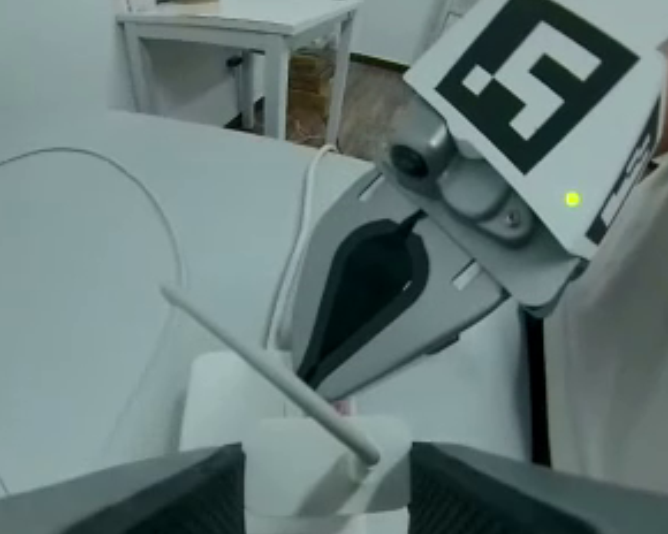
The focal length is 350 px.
> How far from the surface at x=372, y=35 is the surface at x=376, y=132?
A: 26.3 in
B: 121.8 in
C: 262.1 in
D: 56.6 in
D
> Out of the surface at x=397, y=302 and the surface at x=376, y=132, which one is the farther away?
A: the surface at x=397, y=302
B: the surface at x=376, y=132
B
> How far away from the viewer does the surface at x=316, y=3 sit?
A: 86.1 in
B: 43.7 in
C: 22.1 in
B
> Estimate, in the real 3D scene, the distance from the surface at x=367, y=44 to the surface at x=120, y=116.
A: 65.6 in
B: 229.7 in
C: 122.8 in
D: 429.8 in
C
> If I drew a straight line from the surface at x=397, y=302 to the surface at x=316, y=3, how long would it be?
A: 191.8 in
B: 360.4 in
C: 102.0 in
D: 54.3 in
D
> The surface at x=595, y=189 or the surface at x=372, y=35, which one's closer?
A: the surface at x=595, y=189
B: the surface at x=372, y=35
A
> Which would the camera see as farther away: the surface at x=120, y=116 or the surface at x=367, y=44?
A: the surface at x=120, y=116
B: the surface at x=367, y=44
B
